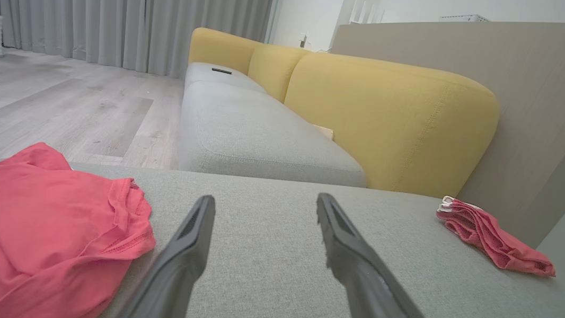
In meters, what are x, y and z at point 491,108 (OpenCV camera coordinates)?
(0.618, -0.150, 0.803)

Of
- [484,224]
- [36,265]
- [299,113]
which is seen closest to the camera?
[36,265]

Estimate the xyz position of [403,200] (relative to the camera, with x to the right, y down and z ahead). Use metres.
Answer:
(0.266, 0.093, 0.582)

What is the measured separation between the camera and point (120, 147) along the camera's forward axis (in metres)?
1.25

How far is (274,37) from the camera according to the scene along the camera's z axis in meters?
3.24

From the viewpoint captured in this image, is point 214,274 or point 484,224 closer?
point 214,274

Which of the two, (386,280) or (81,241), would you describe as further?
(81,241)

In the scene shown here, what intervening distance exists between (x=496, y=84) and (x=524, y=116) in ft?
0.49

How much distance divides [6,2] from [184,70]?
2.03m

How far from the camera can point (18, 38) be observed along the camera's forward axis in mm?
2781

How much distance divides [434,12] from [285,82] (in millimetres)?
913

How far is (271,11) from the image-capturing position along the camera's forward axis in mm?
3526

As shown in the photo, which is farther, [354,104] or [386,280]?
[354,104]

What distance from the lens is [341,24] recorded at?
189.3cm

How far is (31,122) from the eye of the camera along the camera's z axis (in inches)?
48.31

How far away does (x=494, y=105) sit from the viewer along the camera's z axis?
0.81 metres

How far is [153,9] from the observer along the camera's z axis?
3138 mm

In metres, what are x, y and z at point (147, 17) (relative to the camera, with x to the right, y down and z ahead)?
(-1.652, -1.744, 3.153)

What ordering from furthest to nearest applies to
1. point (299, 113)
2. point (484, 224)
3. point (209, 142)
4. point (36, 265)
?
1. point (299, 113)
2. point (209, 142)
3. point (484, 224)
4. point (36, 265)

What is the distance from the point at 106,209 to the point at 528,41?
3.819 ft

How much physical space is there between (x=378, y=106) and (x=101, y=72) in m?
3.03

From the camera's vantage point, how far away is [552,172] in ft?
2.36

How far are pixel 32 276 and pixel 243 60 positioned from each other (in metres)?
2.91
